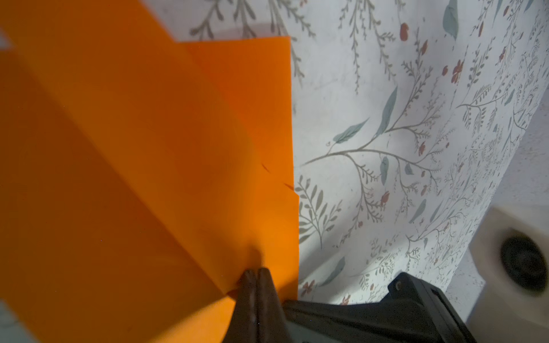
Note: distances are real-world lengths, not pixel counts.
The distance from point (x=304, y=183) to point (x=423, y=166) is 14.7 centimetres.
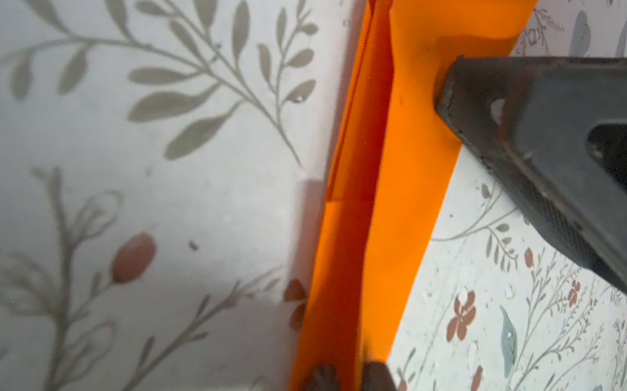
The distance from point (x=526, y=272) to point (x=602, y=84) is 11.2 centimetres.
